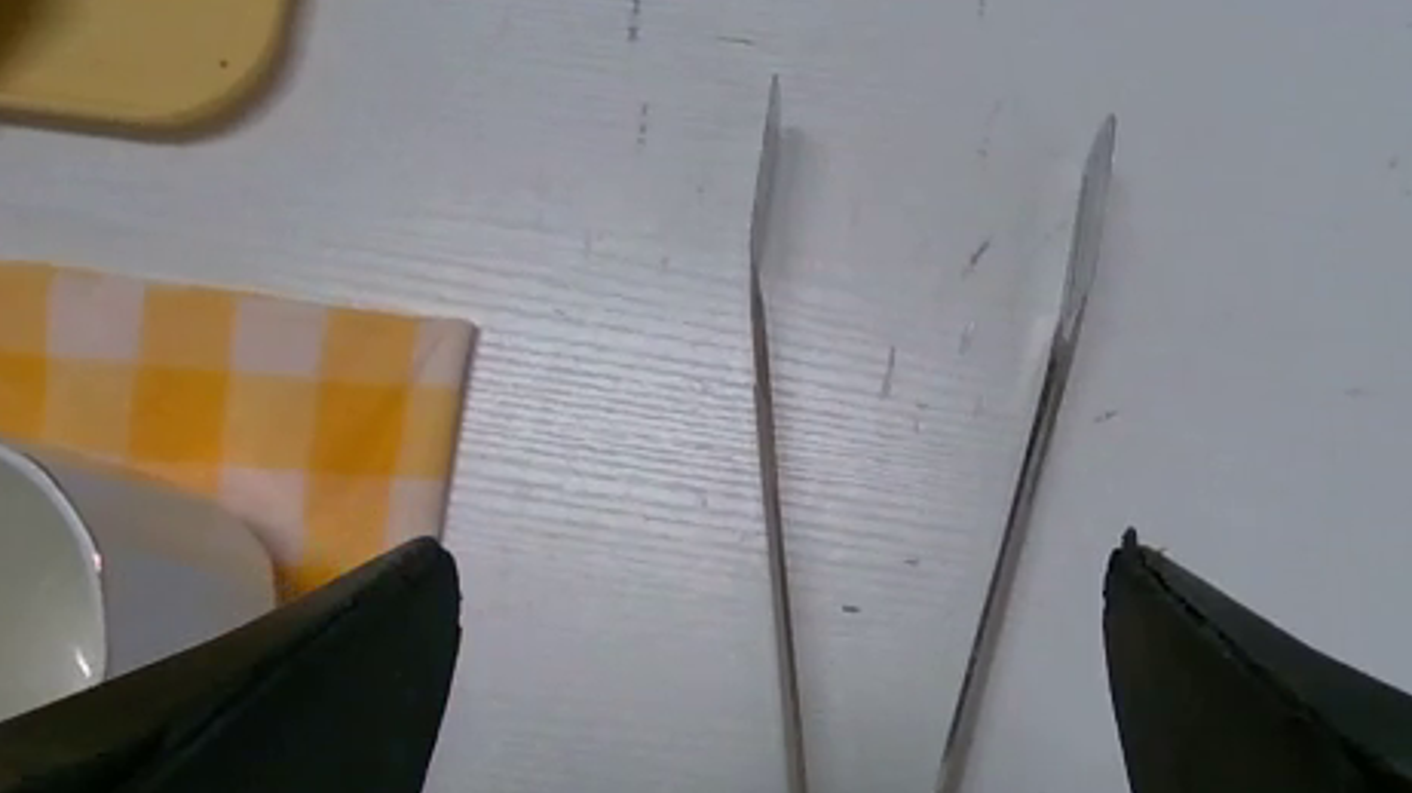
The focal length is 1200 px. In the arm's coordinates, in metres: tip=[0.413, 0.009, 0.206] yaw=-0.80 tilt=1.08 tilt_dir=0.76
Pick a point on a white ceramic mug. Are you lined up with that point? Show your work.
White ceramic mug: at (29, 574)
Going straight down, the gripper lands at: (785, 627)
Error right in the image ≈ -0.172 m
Error up in the image ≈ 0.007 m
Image right, in the arm's axes = (cos(yaw), sin(yaw)) = (cos(-0.80), sin(-0.80)) = (0.697, -0.717)
Image up, in the arm's axes = (-sin(yaw), cos(yaw)) = (0.717, 0.697)
Move = error right * image right + error up * image up = -0.172 * (0.697, -0.717) + 0.007 * (0.717, 0.697) = (-0.115, 0.128) m
Target = tip + move = (0.413, 0.009) + (-0.115, 0.128) = (0.298, 0.137) m
Distance to move = sqrt((-0.115)^2 + 0.128^2) = 0.172 m
Lined up (within 0.02 m)? 0.172 >= 0.02, so no
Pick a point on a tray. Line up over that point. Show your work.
Tray: at (127, 19)
Going straight down, the gripper lands at: (785, 627)
Error right in the image ≈ -0.198 m
Error up in the image ≈ 0.175 m
Image right, in the arm's axes = (cos(yaw), sin(yaw)) = (cos(-0.80), sin(-0.80)) = (0.697, -0.717)
Image up, in the arm's axes = (-sin(yaw), cos(yaw)) = (0.717, 0.697)
Move = error right * image right + error up * image up = -0.198 * (0.697, -0.717) + 0.175 * (0.717, 0.697) = (-0.013, 0.264) m
Target = tip + move = (0.413, 0.009) + (-0.013, 0.264) = (0.400, 0.273) m
Distance to move = sqrt((-0.013)^2 + 0.264^2) = 0.264 m
Lined up already (within 0.02 m)? 0.264 >= 0.02, so no
